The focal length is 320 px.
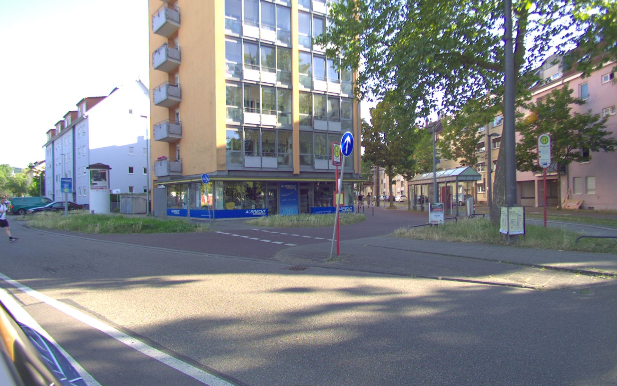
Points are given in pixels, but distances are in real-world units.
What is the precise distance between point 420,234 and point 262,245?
20.1 ft

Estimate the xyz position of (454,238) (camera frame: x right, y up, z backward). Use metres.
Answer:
(5.43, -1.63, -11.54)

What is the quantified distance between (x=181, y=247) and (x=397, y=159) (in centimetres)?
2428

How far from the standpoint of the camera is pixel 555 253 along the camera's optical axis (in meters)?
8.52

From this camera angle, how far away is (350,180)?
78.1ft

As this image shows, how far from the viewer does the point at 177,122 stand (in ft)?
86.5

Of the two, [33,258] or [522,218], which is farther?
[522,218]

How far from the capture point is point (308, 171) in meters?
22.4

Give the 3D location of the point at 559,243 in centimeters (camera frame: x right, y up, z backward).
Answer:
(770, -151, -964)

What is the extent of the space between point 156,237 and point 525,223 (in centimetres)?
1394

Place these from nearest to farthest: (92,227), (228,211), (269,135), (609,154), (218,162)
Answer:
(92,227)
(218,162)
(228,211)
(269,135)
(609,154)

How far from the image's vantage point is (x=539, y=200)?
3427 centimetres

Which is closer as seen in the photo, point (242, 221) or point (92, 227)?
point (92, 227)

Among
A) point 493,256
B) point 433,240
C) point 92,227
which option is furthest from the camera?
point 92,227

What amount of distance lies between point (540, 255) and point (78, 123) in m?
54.2

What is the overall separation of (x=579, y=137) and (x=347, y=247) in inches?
1079

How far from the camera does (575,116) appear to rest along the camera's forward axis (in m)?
26.9

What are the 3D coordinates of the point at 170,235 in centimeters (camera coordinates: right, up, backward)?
(-587, -187, -1413)

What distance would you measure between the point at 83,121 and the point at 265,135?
35.7 metres

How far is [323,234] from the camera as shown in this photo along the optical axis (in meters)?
13.6

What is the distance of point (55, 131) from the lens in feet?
194

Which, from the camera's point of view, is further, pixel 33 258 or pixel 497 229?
pixel 497 229

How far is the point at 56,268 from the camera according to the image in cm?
743
